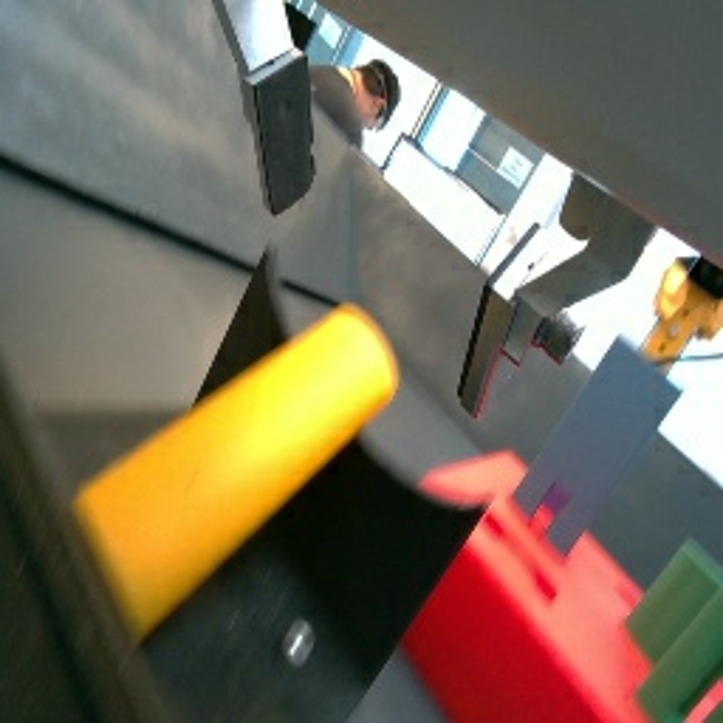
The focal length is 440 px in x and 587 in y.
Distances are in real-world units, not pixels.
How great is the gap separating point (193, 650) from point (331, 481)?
6.4 centimetres

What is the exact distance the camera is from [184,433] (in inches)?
4.92

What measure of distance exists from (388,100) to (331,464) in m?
2.07

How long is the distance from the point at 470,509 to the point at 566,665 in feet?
0.22

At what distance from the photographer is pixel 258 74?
0.14 meters

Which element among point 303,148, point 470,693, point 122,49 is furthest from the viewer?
point 122,49

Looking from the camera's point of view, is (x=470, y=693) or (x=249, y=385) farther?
(x=470, y=693)

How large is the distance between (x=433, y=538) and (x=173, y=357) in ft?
0.53

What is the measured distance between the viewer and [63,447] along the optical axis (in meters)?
0.14

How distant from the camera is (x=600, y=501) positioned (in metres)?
0.25

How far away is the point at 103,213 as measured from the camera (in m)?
0.31

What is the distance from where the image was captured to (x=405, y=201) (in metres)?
0.65

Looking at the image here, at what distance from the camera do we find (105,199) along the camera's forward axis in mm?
304

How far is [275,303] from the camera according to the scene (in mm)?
187

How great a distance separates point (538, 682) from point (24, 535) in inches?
7.08

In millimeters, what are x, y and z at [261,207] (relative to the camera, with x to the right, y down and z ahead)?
(-97, -121, 462)

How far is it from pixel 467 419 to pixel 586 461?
0.31 meters

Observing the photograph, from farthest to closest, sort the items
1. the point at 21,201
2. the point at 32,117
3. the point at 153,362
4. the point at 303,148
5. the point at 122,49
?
the point at 122,49 > the point at 32,117 > the point at 21,201 > the point at 153,362 > the point at 303,148

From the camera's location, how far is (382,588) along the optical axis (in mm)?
157

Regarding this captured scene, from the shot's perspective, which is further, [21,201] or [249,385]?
[21,201]

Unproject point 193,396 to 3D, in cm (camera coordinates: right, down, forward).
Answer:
(-8.2, 1.4, 22.7)

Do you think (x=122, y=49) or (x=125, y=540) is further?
(x=122, y=49)

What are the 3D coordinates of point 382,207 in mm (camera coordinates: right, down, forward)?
(44, -173, 661)
